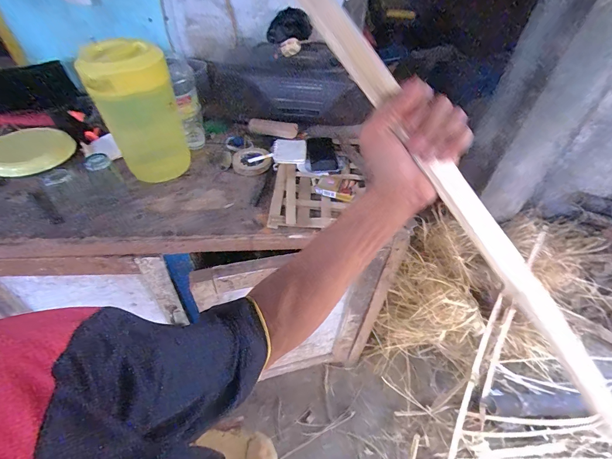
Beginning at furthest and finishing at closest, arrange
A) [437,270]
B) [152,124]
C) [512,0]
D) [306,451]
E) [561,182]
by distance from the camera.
[561,182], [437,270], [306,451], [512,0], [152,124]

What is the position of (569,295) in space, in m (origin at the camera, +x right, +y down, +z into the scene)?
(1.035, 0.258, 1.287)

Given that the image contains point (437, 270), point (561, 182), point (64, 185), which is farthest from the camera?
point (561, 182)

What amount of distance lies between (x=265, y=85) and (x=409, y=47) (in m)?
0.518

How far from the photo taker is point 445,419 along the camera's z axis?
1.135 metres

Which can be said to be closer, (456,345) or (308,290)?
(308,290)

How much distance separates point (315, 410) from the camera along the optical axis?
1.171 meters

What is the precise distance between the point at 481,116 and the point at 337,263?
1.052 meters

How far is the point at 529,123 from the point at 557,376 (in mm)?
923

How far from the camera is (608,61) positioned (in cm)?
87.9

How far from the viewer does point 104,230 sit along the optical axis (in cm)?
63.5

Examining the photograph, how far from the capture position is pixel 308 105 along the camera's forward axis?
89.0 cm

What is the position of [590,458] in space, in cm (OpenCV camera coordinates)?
(92.9, 74.8, 107.0)

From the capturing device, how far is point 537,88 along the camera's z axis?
94.9cm

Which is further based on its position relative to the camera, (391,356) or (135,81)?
(391,356)

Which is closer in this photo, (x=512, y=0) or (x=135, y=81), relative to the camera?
(x=135, y=81)

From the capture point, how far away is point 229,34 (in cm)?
97.6

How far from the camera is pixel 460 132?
269mm

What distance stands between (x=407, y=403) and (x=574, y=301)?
0.783m

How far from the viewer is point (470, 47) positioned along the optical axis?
102.4 cm

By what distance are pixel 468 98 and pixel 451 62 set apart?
5.20 inches

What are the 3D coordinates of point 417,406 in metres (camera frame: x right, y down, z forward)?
(0.398, 0.629, 1.170)

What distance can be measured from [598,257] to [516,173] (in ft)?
1.619
